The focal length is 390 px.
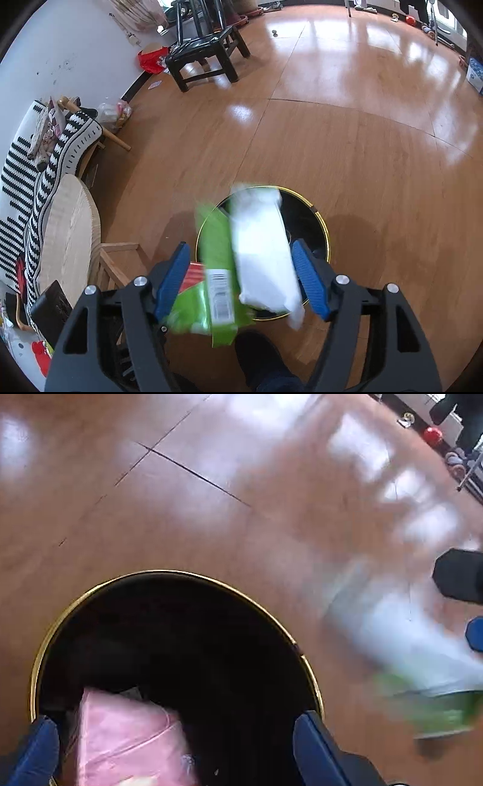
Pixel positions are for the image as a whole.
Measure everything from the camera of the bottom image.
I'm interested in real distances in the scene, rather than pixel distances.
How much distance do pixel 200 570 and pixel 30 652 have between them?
34.3 cm

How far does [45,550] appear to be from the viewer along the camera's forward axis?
0.570 m

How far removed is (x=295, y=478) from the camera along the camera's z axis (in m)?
1.110

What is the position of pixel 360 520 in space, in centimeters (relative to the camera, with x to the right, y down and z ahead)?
(37.7, -21.8, 118.1)

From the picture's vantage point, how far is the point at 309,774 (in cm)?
10.8

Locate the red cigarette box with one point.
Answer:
(136, 781)

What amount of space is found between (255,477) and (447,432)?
2377mm

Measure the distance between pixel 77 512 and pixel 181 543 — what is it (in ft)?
0.668

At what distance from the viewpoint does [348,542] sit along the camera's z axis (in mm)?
1065

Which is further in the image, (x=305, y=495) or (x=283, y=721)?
(x=305, y=495)

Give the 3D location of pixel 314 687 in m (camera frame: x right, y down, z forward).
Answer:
(0.070, 0.088, 0.350)

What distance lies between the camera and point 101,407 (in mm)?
865

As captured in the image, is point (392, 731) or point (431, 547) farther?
point (431, 547)

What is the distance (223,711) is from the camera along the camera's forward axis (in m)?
0.443

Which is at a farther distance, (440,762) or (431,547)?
(431,547)

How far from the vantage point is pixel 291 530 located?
94.1 cm

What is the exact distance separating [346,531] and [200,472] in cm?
45.6

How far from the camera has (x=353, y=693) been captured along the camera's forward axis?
29.66 inches
